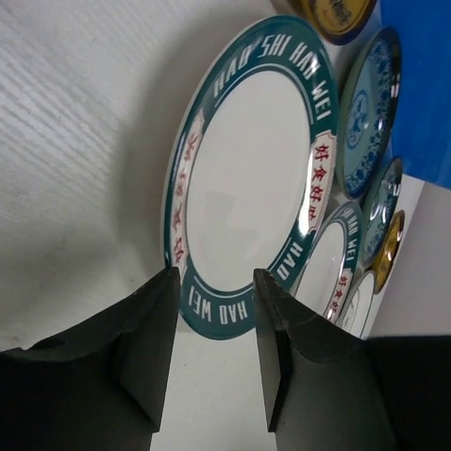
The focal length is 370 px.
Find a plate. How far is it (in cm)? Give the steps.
Pixel: (370, 94)
Edge pixels: (352, 198), (380, 30)
Apparent size = √((380 - 352)² + (198 - 30)²) = 170 px
Physical size ≈ 14.5 cm
Depth = focal length × physical size / apparent size = 370 × 14.5 / 170 = 31.6 cm
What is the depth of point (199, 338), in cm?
22.7
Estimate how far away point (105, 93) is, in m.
0.129
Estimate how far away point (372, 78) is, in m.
0.340
